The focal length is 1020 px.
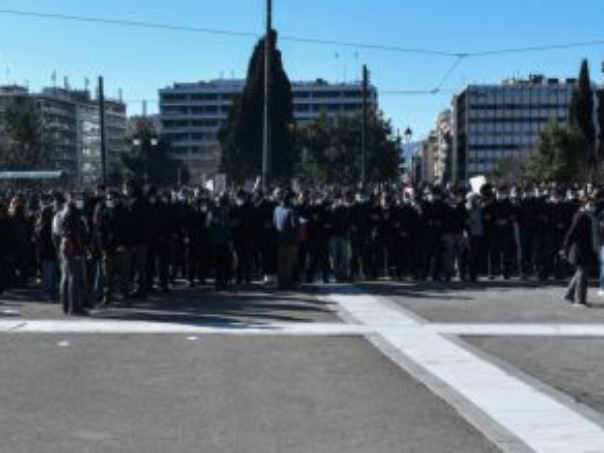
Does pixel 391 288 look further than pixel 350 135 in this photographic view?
No

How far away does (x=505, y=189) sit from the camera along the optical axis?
24.0m

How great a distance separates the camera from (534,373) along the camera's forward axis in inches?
424

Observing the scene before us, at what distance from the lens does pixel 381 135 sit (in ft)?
254

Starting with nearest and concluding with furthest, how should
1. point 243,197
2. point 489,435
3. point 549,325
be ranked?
point 489,435, point 549,325, point 243,197

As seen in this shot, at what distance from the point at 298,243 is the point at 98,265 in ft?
13.3

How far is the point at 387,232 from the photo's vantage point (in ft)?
68.6

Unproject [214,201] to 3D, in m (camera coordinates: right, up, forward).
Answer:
(-1.72, 0.48, 19.81)

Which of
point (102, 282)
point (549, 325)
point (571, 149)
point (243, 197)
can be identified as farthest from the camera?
point (571, 149)

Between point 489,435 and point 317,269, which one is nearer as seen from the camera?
point 489,435

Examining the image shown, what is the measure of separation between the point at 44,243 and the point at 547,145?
61920mm

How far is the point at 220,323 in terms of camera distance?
14303 mm

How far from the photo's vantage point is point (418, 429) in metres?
8.19

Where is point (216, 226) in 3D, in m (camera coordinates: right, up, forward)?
(-1.59, 0.00, 18.74)

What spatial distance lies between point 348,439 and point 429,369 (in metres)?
3.12

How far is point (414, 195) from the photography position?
21.9 m

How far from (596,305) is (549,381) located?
22.2 feet

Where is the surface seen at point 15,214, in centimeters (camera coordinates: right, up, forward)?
(-520, 23, 1822)

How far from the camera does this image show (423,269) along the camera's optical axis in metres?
20.6

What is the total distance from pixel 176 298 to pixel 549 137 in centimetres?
6015

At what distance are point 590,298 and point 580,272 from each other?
121 centimetres

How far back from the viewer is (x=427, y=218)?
20220mm

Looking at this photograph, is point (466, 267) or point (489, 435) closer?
point (489, 435)
